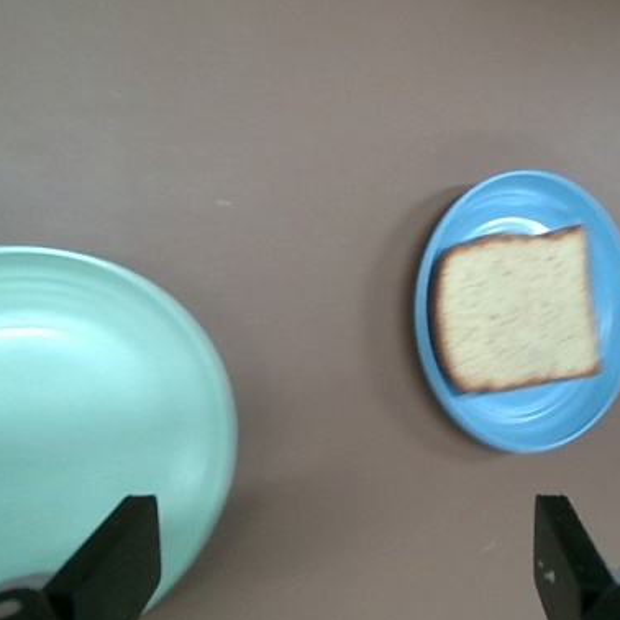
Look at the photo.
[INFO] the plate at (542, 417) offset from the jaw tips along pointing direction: 292 mm
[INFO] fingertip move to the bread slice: 95 mm to the right, 6 mm up, 276 mm forward
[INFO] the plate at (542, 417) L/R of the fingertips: right
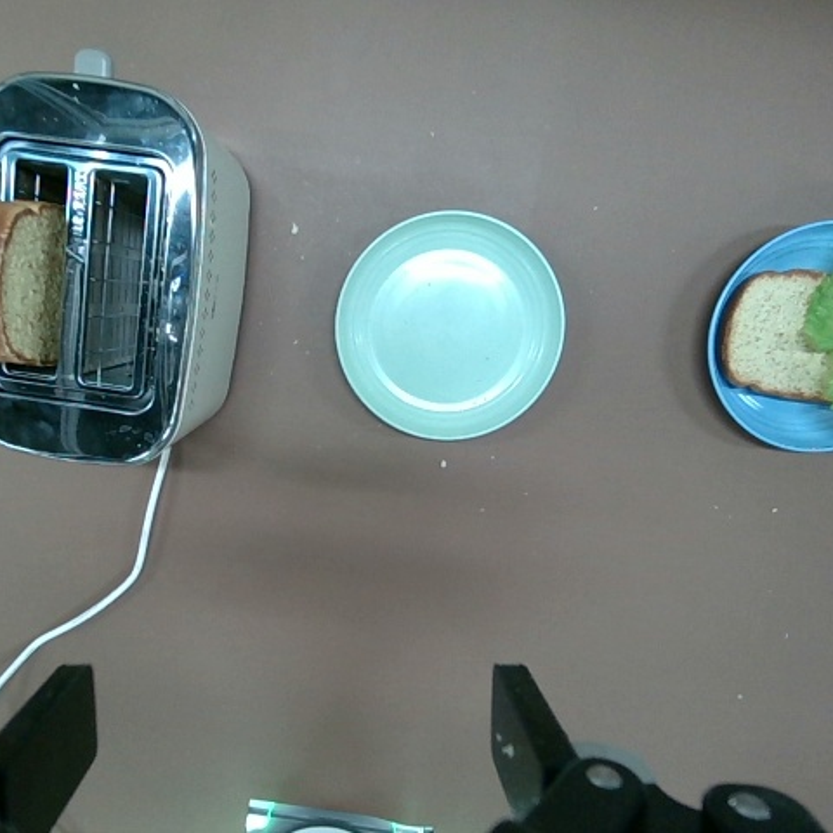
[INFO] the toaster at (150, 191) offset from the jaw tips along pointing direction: 275 mm
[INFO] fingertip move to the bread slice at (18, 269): 188 mm to the left, 135 mm up, 260 mm forward
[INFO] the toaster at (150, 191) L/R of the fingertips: left
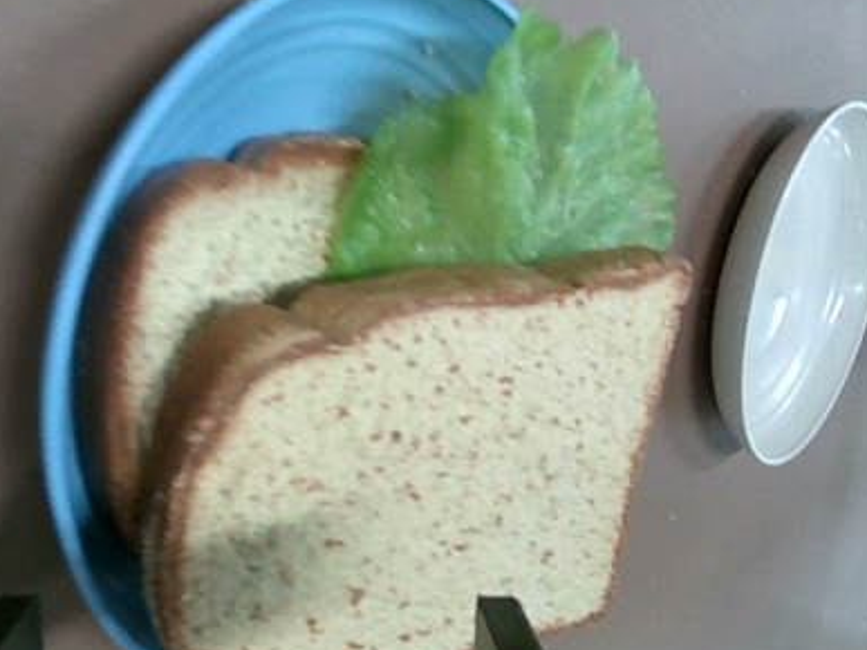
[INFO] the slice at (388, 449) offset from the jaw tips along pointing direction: 38 mm
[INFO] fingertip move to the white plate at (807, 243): 290 mm to the right, 64 mm up, 332 mm forward
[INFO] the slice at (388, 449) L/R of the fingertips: right
